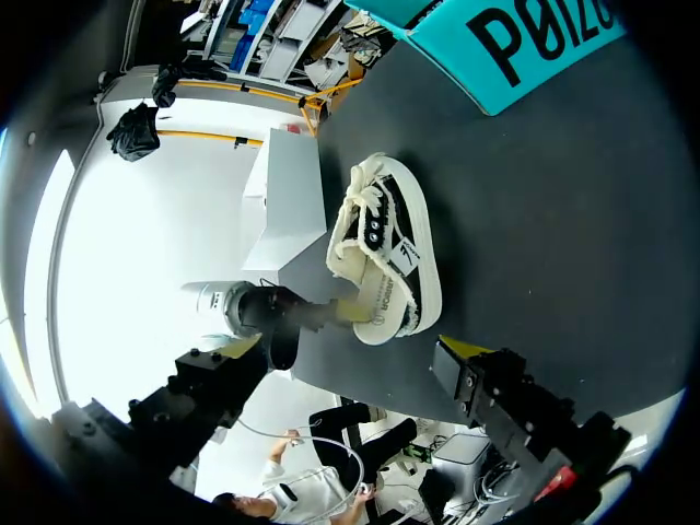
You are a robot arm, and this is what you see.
The distance from the camera to the shoe at pixel (x=385, y=257) is 242 millimetres.
From the camera's viewpoint, the farther of the spot at (x=184, y=314) and the spot at (x=206, y=272) is the spot at (x=206, y=272).
The spot at (x=190, y=302) is at a depth of 333 millimetres.
The camera is separated from the spot at (x=360, y=328) by 278 millimetres.
